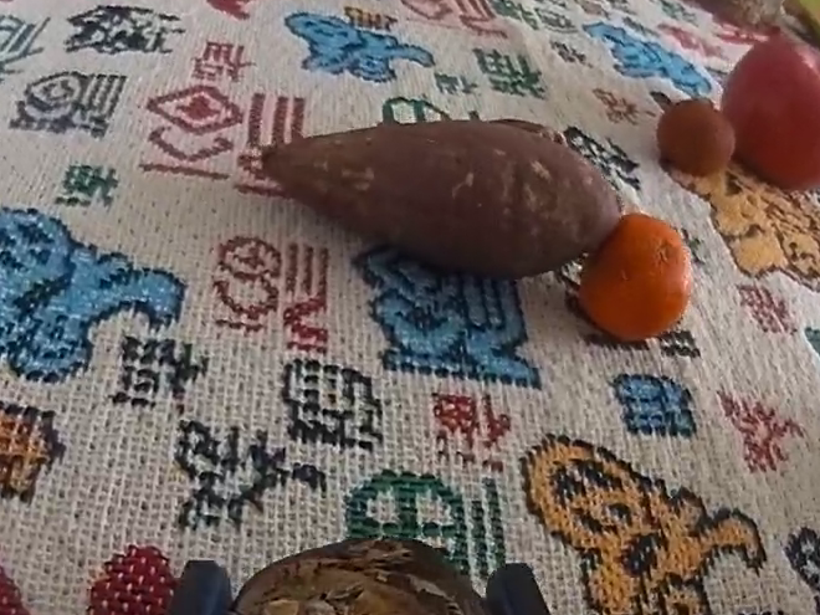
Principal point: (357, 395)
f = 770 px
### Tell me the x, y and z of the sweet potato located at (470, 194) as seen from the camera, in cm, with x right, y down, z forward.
(2.7, -4.5, 17.3)

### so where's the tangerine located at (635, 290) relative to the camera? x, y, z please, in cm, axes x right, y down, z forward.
(7.0, -2.4, 17.9)

